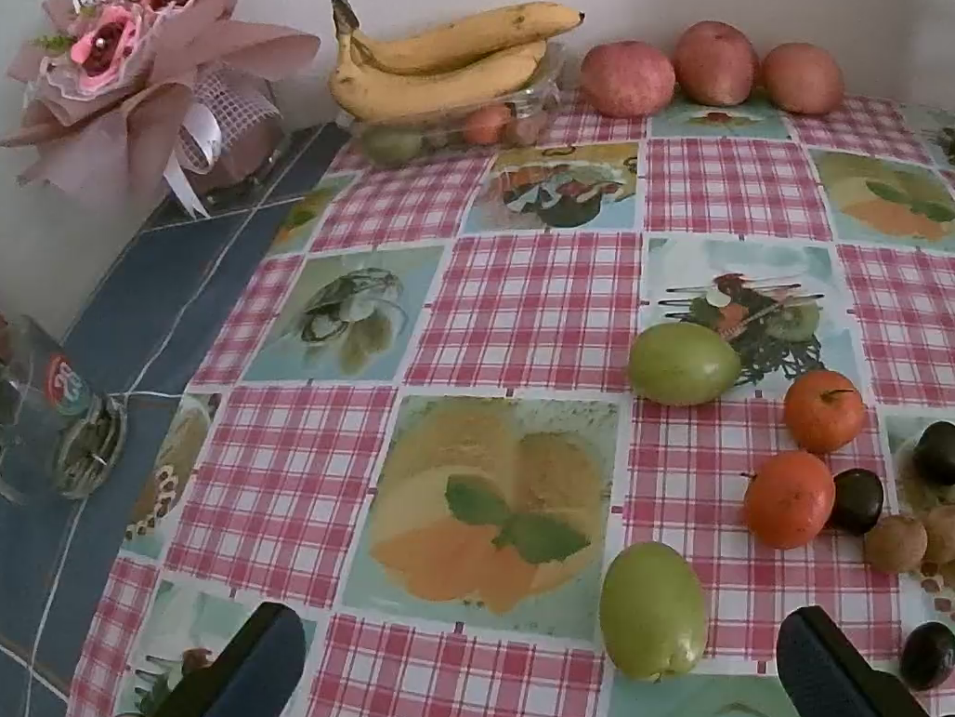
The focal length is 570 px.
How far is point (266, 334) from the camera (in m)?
0.360
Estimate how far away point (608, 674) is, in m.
0.210
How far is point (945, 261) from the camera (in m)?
0.293
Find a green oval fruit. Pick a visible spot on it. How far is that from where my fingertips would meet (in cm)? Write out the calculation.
Where the fingertips would meet: at (534, 586), depth ≈ 13.1 cm
Green oval fruit: at (652, 608), depth ≈ 18.9 cm
Forward = object depth − fingertip depth = 18.9 − 13.1 = 5.8 cm
Right of the fingertips ≈ 4.1 cm
Down from the fingertips ≈ 2.4 cm
Distance = √(forward² + right² + down²) = √(5.8² + 4.1² + 2.4²) = 7.5 cm
